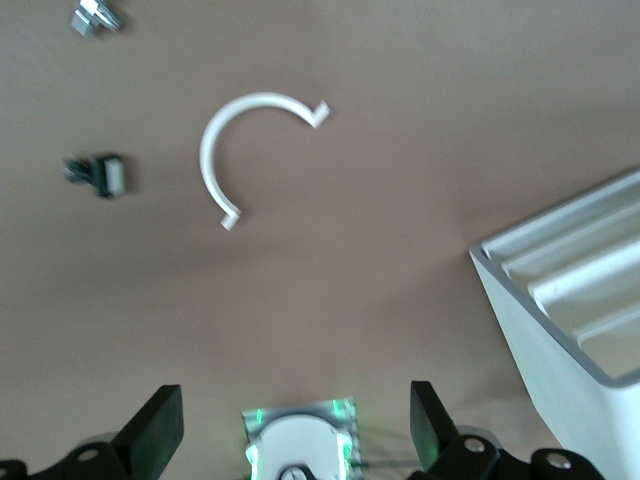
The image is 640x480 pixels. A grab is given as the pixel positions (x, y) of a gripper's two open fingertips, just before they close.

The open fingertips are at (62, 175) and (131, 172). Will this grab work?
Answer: Yes

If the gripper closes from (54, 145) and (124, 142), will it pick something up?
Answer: No

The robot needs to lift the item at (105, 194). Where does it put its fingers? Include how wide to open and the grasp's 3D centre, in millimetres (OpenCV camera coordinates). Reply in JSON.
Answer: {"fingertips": [[99, 144], [103, 200]], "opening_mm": 70, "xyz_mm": [-271, -87, 471]}

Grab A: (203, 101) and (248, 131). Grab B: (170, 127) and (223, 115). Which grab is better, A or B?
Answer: A

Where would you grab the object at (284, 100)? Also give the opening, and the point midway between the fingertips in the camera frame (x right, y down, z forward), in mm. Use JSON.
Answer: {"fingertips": [[208, 111], [232, 131]], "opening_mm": 34, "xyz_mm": [-122, -147, 461]}

